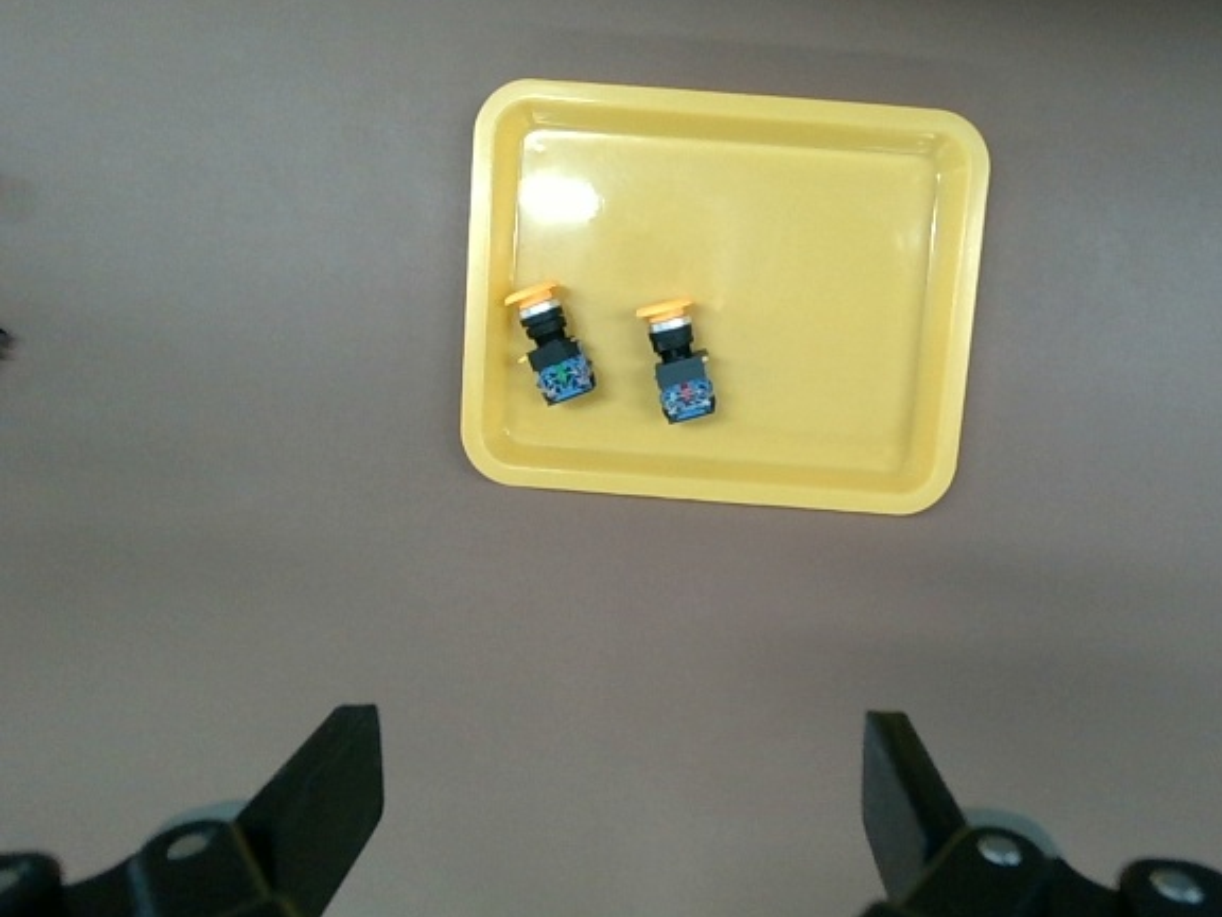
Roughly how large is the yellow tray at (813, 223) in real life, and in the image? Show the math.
Actual span ≈ 33.3 cm
Opposite edges: (470, 278), (972, 315)
Apparent span = √((972 − 470)² + (315 − 278)²) = 503 px
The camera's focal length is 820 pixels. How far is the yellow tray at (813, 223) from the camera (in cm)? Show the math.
Depth = focal length × actual span ÷ apparent span = 820 × 33.3 ÷ 503 = 54.3 cm
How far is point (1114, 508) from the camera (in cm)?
57.9
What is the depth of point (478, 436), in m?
0.553
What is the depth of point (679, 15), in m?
0.546
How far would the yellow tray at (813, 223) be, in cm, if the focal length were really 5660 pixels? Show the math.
Depth = focal length × actual span ÷ apparent span = 5660 × 33.3 ÷ 503 = 374.7 cm
